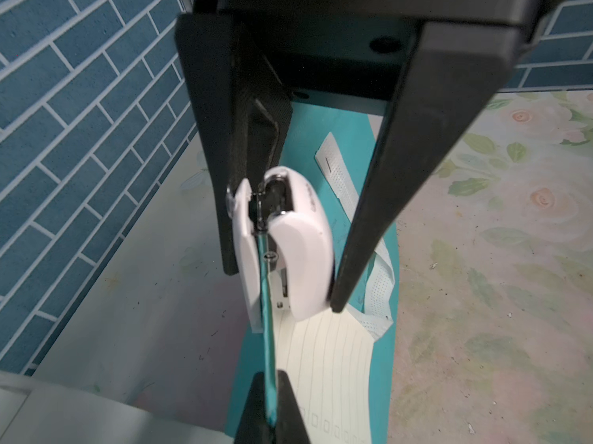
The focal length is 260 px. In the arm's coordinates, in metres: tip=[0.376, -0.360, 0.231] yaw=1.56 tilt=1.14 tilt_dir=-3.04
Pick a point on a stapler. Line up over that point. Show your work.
Stapler: pixel (303, 249)
Going straight down, the gripper lands at: (325, 417)
Error right in the image ≈ 0.019 m, ignoring height (the point only appears left of the landing spot because of the viewpoint)
Error up in the image ≈ 0.029 m
Image right, in the arm's axes = (cos(yaw), sin(yaw)) = (cos(1.56), sin(1.56)) = (0.011, 1.000)
Image up, in the arm's axes = (-sin(yaw), cos(yaw)) = (-1.000, 0.011)
Move = error right × image right + error up × image up = 0.019 × (0.011, 1.000) + 0.029 × (-1.000, 0.011) = (-0.029, 0.019) m
Goal = tip + move = (0.376, -0.360) + (-0.029, 0.019) = (0.347, -0.341) m
Distance to move = √((-0.029)² + 0.019²) = 0.035 m
Already lined up (within 0.02 m)? 0.035 ≥ 0.02, so no
